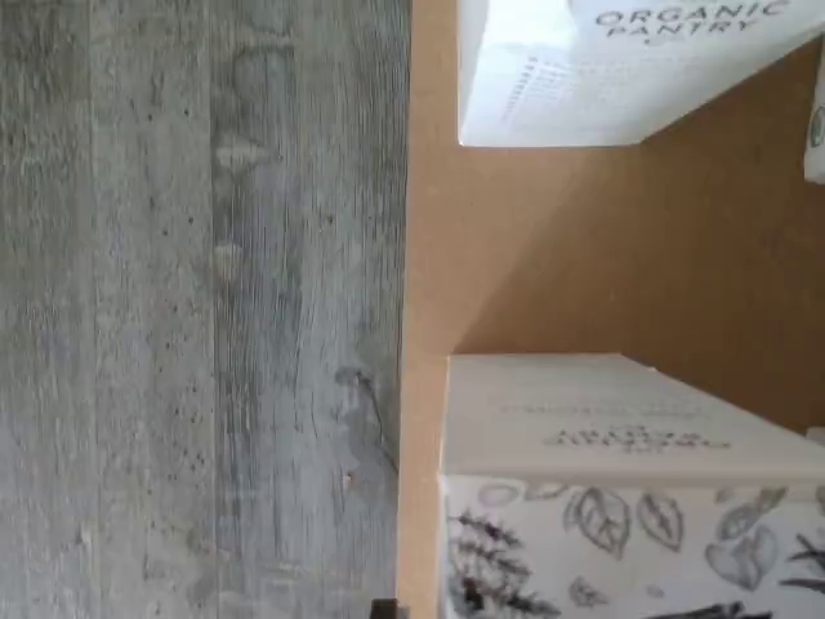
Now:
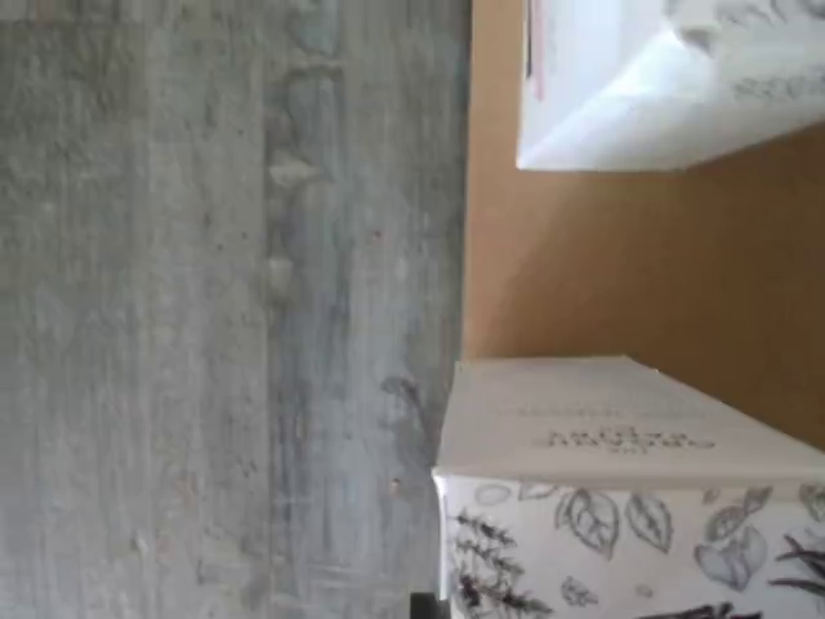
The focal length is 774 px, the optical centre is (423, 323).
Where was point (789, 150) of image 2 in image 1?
[746, 125]
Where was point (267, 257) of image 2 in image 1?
[214, 242]
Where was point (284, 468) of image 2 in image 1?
[232, 461]
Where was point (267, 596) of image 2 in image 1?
[215, 593]
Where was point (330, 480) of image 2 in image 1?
[280, 474]
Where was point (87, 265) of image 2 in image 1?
[29, 249]
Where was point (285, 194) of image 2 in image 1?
[233, 176]
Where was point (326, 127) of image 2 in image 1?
[275, 107]
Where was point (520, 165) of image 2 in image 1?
[461, 142]
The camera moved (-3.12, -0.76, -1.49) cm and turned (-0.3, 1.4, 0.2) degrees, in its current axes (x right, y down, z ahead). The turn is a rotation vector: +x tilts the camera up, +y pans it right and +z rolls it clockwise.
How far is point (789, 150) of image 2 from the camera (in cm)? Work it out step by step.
Same point in image 1: (746, 125)
Lens distortion: small
Corrected for the turn = (746, 125) rotated by (0.3, -1.4, -0.2) degrees = (724, 122)
Parallax in x = 724 - 789 = -65 px
Pixels from centre = 724 - 423 = 301 px
Depth = (focal length * move right - pixels from centre * move ahead) / parallax = (774 * (-3.12) - 301 * (-1.49)) / (-65) = (-2414.88 - (-448.49)) / (-65) = -1966.39 / (-65) = 30.3 cm
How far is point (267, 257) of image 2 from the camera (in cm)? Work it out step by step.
Same point in image 1: (214, 242)
Lens distortion: small
Corrected for the turn = (214, 242) rotated by (0.3, -1.4, -0.2) degrees = (193, 238)
Parallax in x = 193 - 267 = -74 px
Pixels from centre = 193 - 423 = -230 px
Depth = (focal length * move right - pixels from centre * move ahead) / parallax = (774 * (-3.12) - (-230) * (-1.49)) / (-74) = (-2414.88 - 342.7) / (-74) = -2757.58 / (-74) = 37.3 cm
